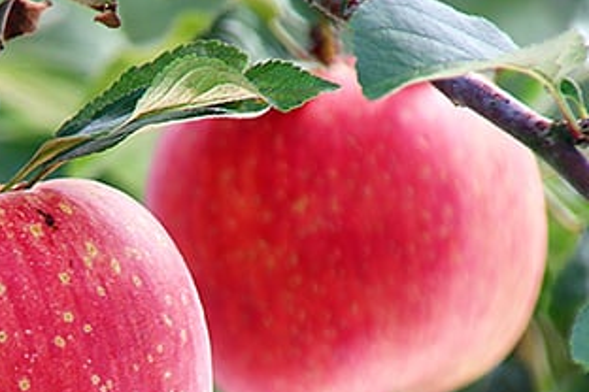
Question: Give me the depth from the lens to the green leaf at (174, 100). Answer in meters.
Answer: Around 0.513 m

